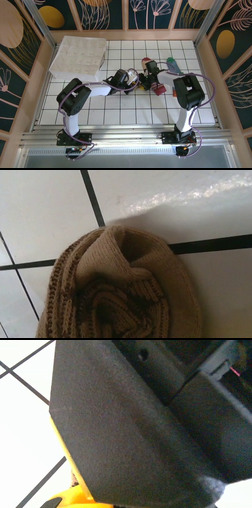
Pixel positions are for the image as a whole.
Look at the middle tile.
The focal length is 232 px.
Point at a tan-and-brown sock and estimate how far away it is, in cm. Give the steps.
Pixel: (119, 326)
Endpoints: (42, 317), (200, 317)
Size in pixels = 200 - 42 = 158 px
Actual size ≈ 5.6 cm
Depth = focal length * actual size / size in pixels = 232 * 5.6 / 158 = 8.2 cm
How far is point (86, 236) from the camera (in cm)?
9.2
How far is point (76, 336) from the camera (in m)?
0.08
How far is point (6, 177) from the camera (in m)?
0.13
